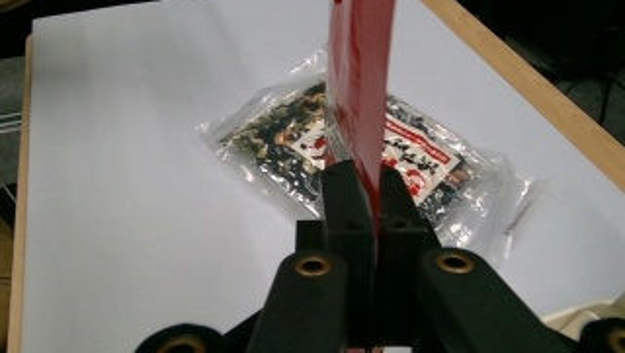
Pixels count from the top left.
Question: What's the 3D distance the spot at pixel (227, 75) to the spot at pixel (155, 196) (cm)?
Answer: 17.4 cm

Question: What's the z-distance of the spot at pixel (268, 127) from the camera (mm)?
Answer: 401 mm

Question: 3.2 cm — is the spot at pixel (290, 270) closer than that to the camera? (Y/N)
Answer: N

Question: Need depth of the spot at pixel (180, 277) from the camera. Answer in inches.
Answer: 12.8 in

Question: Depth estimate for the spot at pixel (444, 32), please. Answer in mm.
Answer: 549 mm

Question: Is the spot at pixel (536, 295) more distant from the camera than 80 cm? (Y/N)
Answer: N

